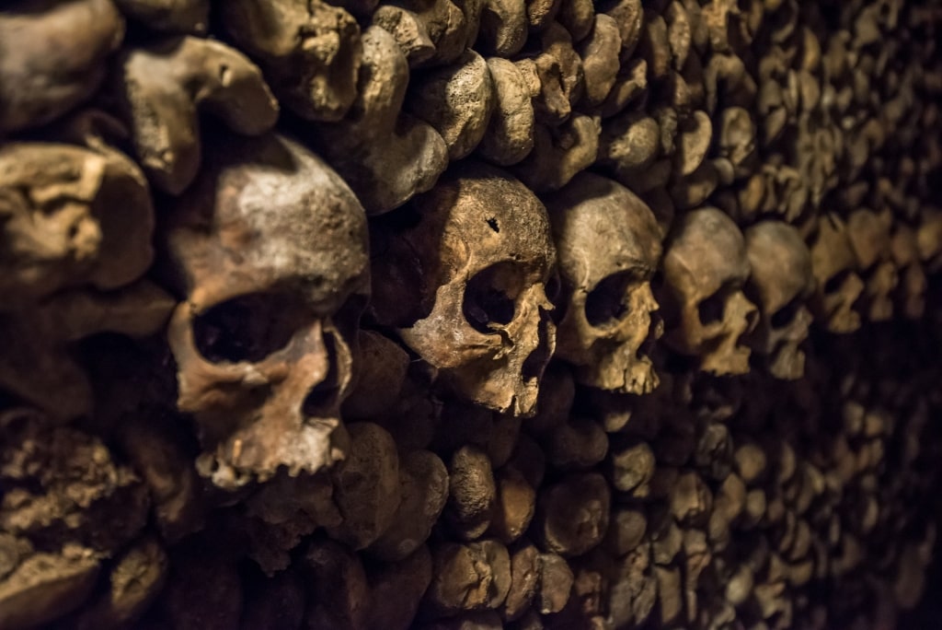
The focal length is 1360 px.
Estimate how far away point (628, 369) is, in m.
0.917
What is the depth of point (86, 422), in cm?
66.4
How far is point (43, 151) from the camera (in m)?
0.602
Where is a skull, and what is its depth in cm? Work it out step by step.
Position in the image: (267, 308)
Opposite edges: (264, 480), (272, 134)
Size in the image = √((272 - 264)² + (480 - 134)²) = 346 px
Actual size ≈ 17.0 cm
Distance from the camera = focal length · actual size / size in the image = 1360 · 17.0 / 346 = 66.8 cm
